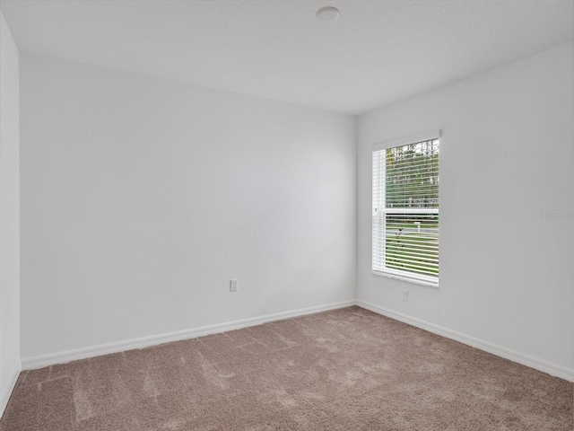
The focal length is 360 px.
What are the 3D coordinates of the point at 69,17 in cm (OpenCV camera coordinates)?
(-137, -125, 224)

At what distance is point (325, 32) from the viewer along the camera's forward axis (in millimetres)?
2412

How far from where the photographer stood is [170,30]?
240cm

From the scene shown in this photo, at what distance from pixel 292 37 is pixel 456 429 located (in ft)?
8.64

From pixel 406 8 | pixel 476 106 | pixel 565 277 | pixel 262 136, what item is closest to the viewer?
pixel 406 8

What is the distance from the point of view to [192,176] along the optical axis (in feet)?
11.1

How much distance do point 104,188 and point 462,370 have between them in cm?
319

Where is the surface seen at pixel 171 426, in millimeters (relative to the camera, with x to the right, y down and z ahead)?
(-645, 1182, 1993)

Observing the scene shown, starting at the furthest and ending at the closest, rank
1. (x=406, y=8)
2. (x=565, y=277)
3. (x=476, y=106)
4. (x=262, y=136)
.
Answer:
(x=262, y=136), (x=476, y=106), (x=565, y=277), (x=406, y=8)

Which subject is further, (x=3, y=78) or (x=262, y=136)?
(x=262, y=136)

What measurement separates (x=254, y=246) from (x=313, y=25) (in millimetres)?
2182

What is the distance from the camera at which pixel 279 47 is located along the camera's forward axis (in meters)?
2.63

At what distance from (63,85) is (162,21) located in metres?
1.14

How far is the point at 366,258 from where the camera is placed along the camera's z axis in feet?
14.4

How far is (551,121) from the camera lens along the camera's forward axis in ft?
8.70

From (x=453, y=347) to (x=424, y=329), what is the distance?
0.45 meters

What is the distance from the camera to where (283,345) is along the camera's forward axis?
3.20 meters

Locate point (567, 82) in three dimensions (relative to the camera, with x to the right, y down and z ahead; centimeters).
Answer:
(202, -96, 257)

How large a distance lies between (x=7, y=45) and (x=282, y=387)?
2.92 meters

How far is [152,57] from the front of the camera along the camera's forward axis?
2797mm

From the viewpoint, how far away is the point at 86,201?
2930mm

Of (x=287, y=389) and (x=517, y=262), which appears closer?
(x=287, y=389)
